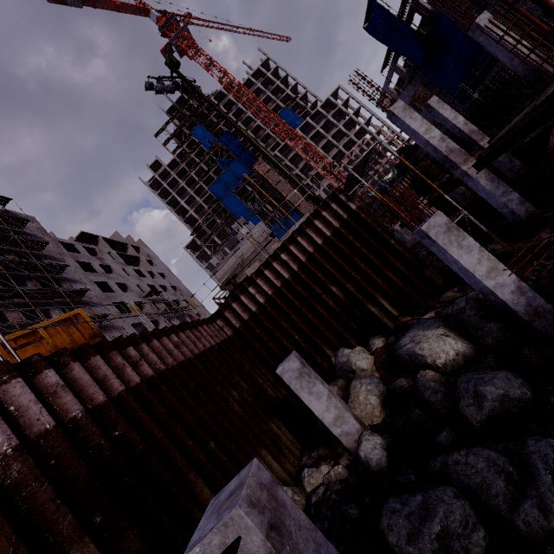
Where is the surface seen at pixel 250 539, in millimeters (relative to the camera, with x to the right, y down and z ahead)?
(-186, 1849, 1949)

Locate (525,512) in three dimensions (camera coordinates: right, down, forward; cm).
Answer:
(330, 314, 368)

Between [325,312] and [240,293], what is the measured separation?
374 centimetres

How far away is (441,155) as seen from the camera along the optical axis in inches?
460

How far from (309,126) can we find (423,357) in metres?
83.6

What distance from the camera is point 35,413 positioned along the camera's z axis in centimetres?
387

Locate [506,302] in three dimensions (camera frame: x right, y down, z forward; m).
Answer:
(5.27, 0.59, 6.35)

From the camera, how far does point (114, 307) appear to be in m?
36.6

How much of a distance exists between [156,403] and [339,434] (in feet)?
14.0

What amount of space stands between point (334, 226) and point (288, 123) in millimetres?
76645

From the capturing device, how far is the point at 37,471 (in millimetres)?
3375

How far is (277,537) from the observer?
6.68 feet

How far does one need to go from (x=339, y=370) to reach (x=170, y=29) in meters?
94.3

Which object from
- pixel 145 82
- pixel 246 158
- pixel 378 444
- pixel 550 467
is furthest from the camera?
pixel 246 158

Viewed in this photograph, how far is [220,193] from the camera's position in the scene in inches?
3076

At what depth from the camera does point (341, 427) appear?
21.9 ft

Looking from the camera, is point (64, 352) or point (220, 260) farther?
point (220, 260)

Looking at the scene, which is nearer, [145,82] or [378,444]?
[378,444]

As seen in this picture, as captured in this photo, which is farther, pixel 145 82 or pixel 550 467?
pixel 145 82

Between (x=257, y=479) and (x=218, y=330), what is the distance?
9.72 metres

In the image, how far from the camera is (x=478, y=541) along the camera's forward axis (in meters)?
3.91

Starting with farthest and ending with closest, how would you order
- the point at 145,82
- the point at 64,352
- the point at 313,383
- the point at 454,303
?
1. the point at 145,82
2. the point at 454,303
3. the point at 313,383
4. the point at 64,352

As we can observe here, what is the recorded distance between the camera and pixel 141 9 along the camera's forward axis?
2726 inches
